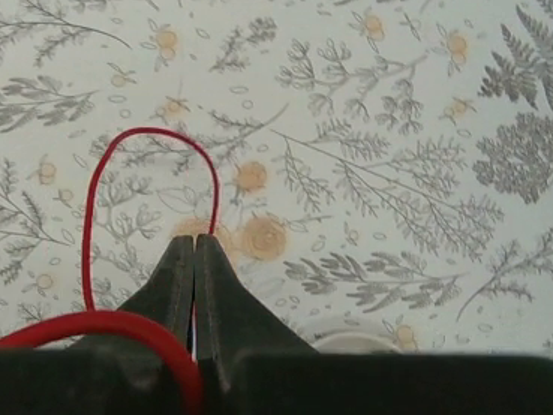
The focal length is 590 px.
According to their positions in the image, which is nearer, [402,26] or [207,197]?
[207,197]

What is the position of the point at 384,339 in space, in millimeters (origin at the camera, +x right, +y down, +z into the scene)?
(64, 79, 370)

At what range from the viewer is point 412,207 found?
1.278ft

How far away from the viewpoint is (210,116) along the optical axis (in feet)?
1.236

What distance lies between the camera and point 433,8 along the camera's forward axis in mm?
409

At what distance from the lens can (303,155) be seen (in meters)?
0.383

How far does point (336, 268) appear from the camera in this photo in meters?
0.377

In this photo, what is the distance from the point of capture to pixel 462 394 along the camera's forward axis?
1.35 inches

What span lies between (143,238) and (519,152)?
251 mm

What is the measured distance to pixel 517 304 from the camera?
0.392m

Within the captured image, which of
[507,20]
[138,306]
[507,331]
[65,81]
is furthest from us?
[507,20]

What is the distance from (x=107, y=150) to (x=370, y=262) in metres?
0.180

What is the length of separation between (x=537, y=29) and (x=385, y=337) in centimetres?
23.4

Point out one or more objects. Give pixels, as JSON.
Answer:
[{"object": "cable", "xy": [114, 146]}]

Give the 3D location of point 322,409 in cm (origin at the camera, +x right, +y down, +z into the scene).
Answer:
(0.2, 1.1, 3.3)

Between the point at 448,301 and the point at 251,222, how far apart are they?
0.435ft

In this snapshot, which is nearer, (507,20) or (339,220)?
(339,220)

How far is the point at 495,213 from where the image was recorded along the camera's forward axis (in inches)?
15.65
